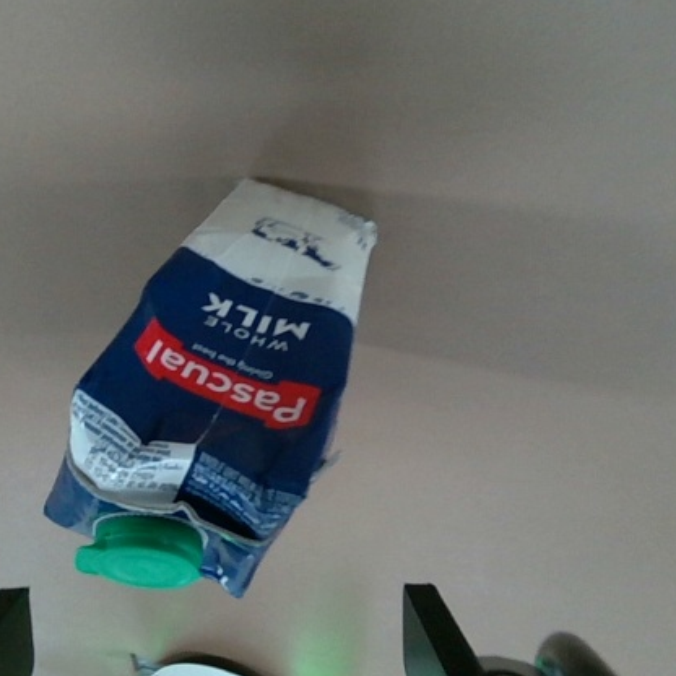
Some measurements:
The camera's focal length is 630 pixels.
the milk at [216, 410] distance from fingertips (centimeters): 5
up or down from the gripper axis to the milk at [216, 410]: up
